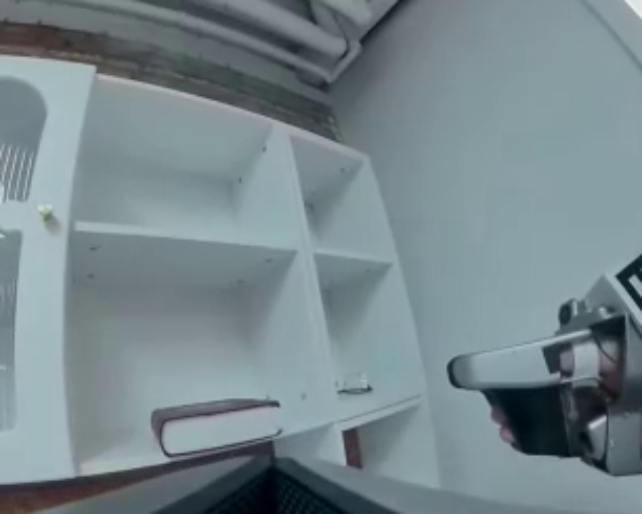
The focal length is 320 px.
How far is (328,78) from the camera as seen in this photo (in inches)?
49.79

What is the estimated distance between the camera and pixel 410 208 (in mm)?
1102

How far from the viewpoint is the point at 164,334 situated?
0.581m

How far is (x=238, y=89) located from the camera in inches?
44.47

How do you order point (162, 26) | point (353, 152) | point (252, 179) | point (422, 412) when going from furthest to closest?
point (162, 26), point (353, 152), point (252, 179), point (422, 412)

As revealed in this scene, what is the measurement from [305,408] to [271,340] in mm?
162

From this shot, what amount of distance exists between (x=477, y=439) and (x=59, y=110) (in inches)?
48.10

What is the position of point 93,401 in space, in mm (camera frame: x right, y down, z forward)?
(-409, 258, 443)

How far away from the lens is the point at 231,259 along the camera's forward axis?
0.561 meters

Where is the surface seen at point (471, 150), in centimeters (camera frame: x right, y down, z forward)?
(46.9, -33.7, 96.0)

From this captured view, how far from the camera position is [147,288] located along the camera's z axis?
23.43 inches

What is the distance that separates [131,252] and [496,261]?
899 mm

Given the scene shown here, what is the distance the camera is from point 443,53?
1.046m

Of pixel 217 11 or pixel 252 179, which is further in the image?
pixel 217 11

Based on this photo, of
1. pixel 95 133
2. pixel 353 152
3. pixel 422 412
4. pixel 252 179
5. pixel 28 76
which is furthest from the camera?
pixel 353 152

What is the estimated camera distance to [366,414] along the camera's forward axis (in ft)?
1.780

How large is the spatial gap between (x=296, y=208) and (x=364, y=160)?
0.340m

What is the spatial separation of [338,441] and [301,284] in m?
0.287

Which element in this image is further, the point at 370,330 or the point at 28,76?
the point at 370,330

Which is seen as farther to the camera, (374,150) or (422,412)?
(374,150)

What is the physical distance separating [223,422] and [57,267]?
281 mm

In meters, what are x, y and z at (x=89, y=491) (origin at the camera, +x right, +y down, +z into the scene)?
(-0.434, 0.447, 0.403)

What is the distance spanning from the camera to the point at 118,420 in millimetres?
458
